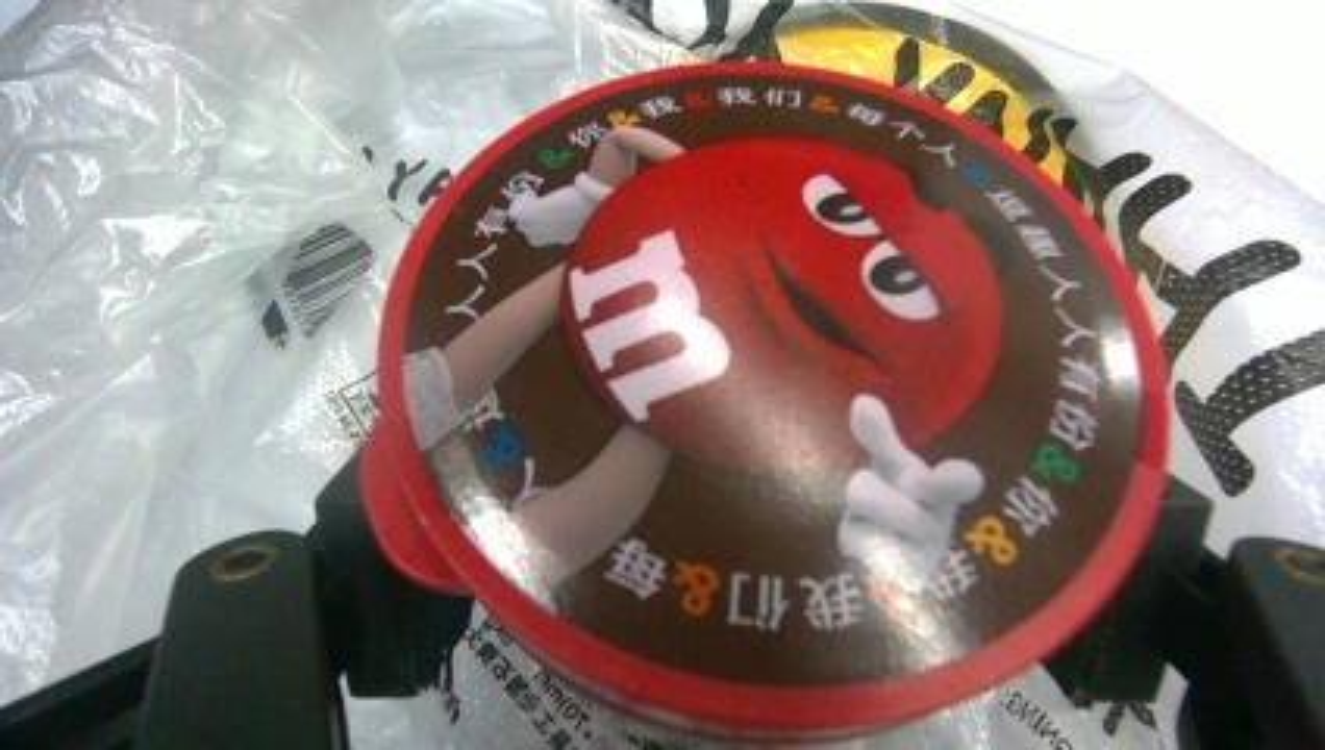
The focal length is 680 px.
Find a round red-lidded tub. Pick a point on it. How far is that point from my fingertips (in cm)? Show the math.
Where the fingertips would meet: at (715, 414), depth: about 11.2 cm
Round red-lidded tub: at (770, 442), depth: about 4.4 cm
Ahead = object depth - fingertip depth = 4.4 - 11.2 = -6.8 cm
Right of the fingertips: about -0.2 cm
Down from the fingertips: about -0.2 cm
Total distance = sqrt(ahead^2 + right^2 + down^2) = sqrt((-6.8)^2 + (-0.2)^2 + (-0.2)^2) = 6.8 cm
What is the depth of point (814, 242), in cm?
5.2
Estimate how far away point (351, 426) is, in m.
0.125
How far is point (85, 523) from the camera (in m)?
0.098
